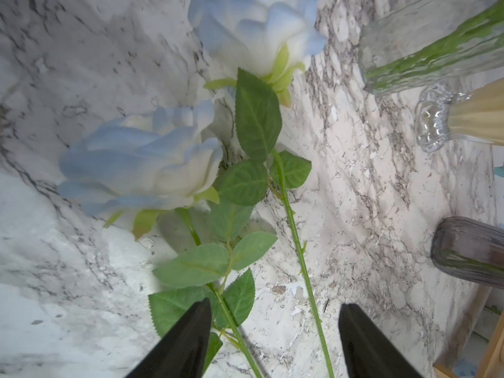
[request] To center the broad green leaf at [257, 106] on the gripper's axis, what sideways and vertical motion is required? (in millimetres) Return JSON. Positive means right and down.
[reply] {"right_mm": -9, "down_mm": -75}
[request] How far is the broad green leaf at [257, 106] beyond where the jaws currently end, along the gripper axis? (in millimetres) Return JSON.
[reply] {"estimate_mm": 62}
